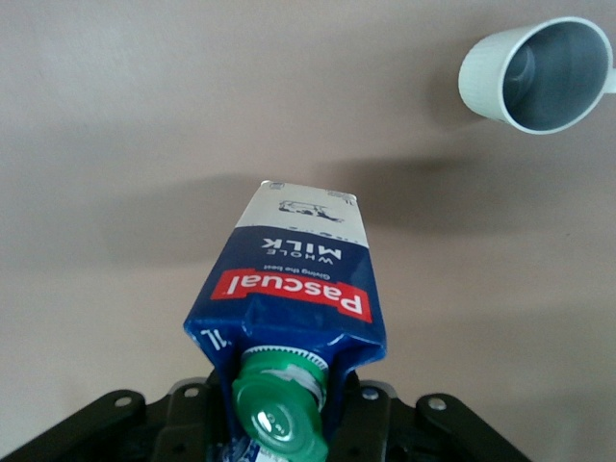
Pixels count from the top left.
How much farther than the milk carton @ (293, 279) is the point at (465, 189) from the camera?
[A] 27.1 centimeters [B] 49.1 centimeters
Answer:
[A]
Camera distance of the point at (93, 269)?
[A] 45.7 centimeters [B] 10.4 centimeters [C] 21.8 centimeters
Answer:
[A]
Could you estimate how far the point at (214, 219) is from the camera?
[A] 70.6 centimeters [B] 116.1 centimeters [C] 43.0 centimeters [D] 26.1 centimeters
Answer:
[C]
Depth-wise, which is further back, the point at (316, 56) or the point at (157, 271)?
[A] the point at (157, 271) [B] the point at (316, 56)
Answer:
[A]
Estimate depth: the point at (570, 79).
[A] 74.4 centimeters [B] 114.7 centimeters [C] 31.3 centimeters [D] 48.3 centimeters
Answer:
[C]
Straight-line distance, the point at (93, 269) to the milk carton @ (293, 279)?
[A] 26.2 centimeters [B] 41.1 centimeters [C] 16.8 centimeters [D] 64.3 centimeters
Answer:
[B]
